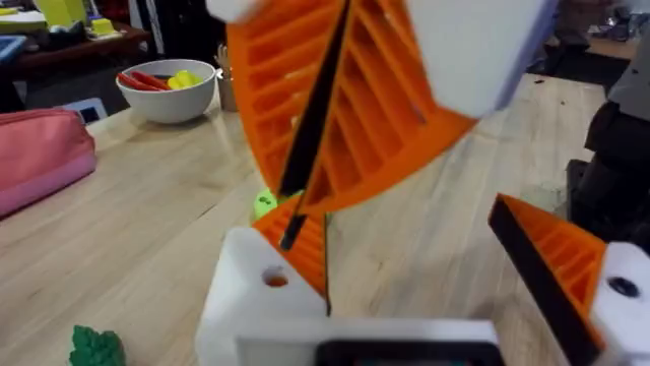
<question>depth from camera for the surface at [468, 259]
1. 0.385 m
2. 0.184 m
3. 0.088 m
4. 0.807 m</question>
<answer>1. 0.385 m</answer>
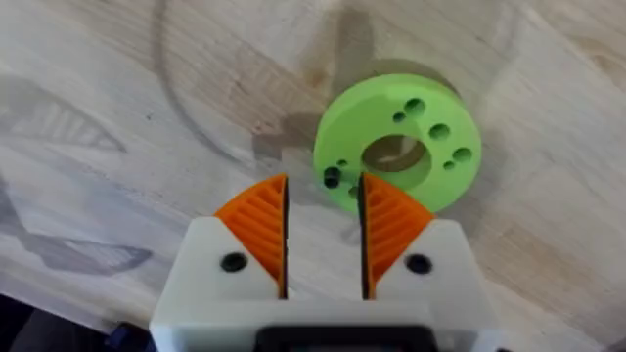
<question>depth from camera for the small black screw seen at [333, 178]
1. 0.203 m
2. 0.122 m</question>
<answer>1. 0.203 m</answer>
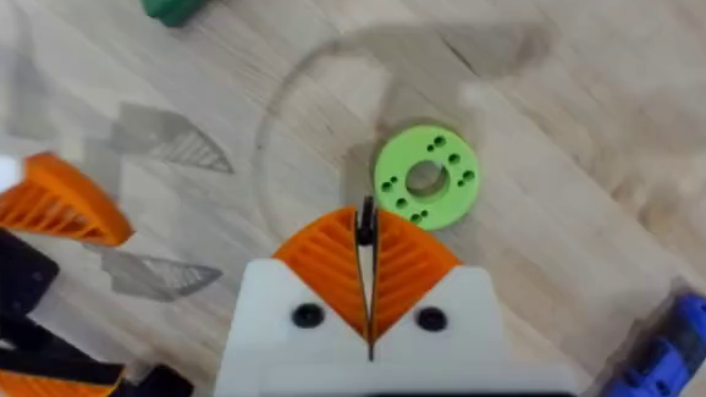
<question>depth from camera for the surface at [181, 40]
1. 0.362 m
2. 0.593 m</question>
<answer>1. 0.362 m</answer>
